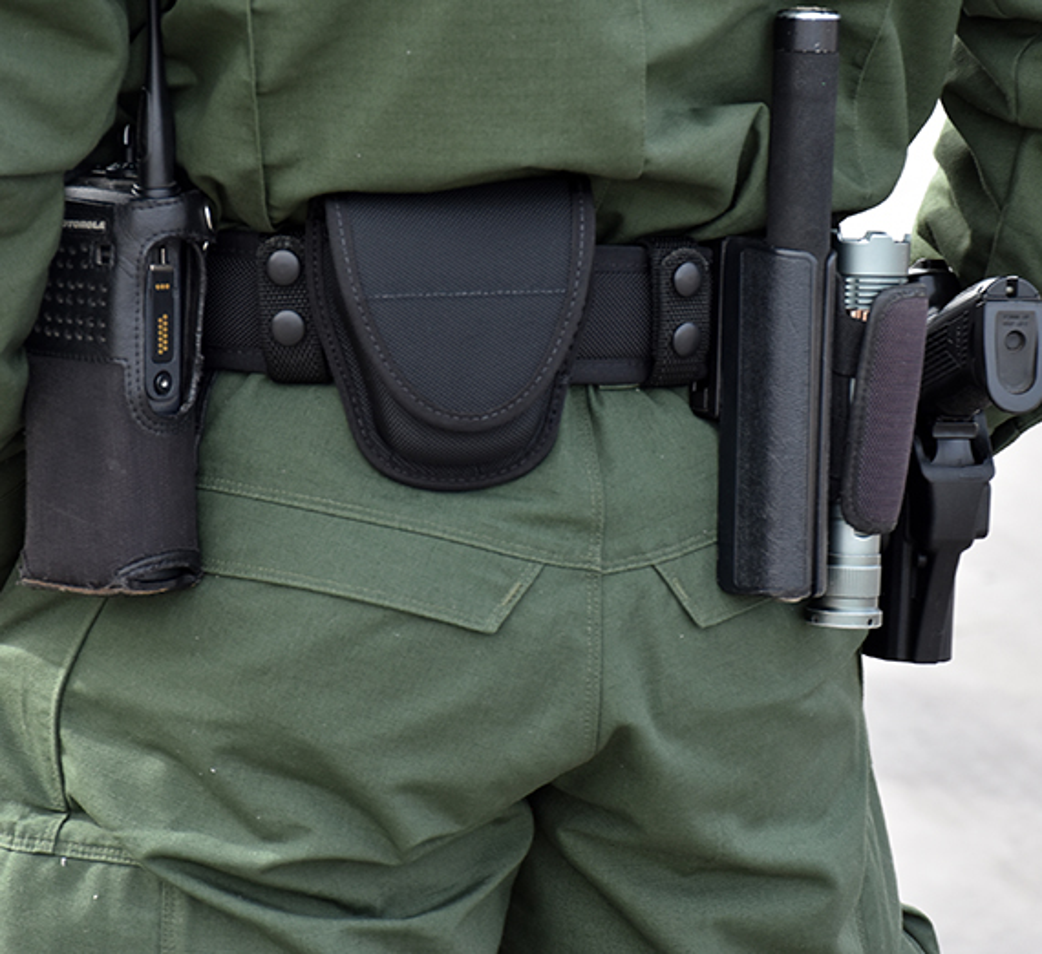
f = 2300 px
[INFO] the handcuff pouch z distance from camera: 92 cm
[INFO] sensor-to-collapsible baton @ (783, 337) distance: 96 cm
[INFO] true distance the handcuff pouch @ (454, 322) to the point at (46, 646): 21 cm
[INFO] the black baton handle distance to camera: 95 cm
[INFO] distance camera to the black webbing strap @ (609, 340): 95 cm
[INFO] est. distance the collapsible baton @ (783, 337) to the black webbing strap @ (609, 340): 7 cm
[INFO] range to the point at (161, 293): 92 cm
[INFO] depth reading for the point at (435, 371): 92 cm
